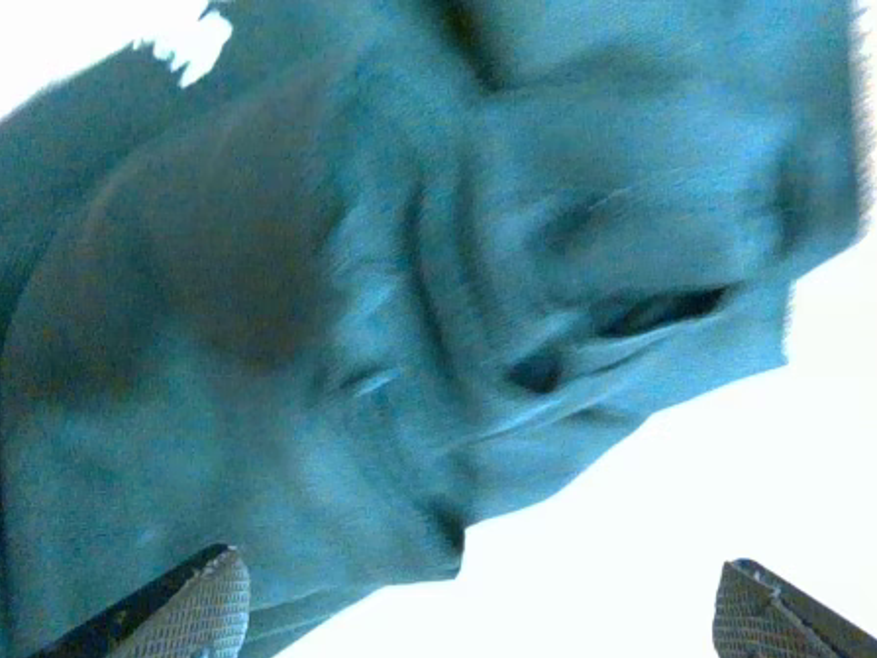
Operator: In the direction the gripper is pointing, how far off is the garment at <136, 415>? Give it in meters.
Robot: 0.067 m
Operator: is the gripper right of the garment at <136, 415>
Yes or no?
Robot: yes
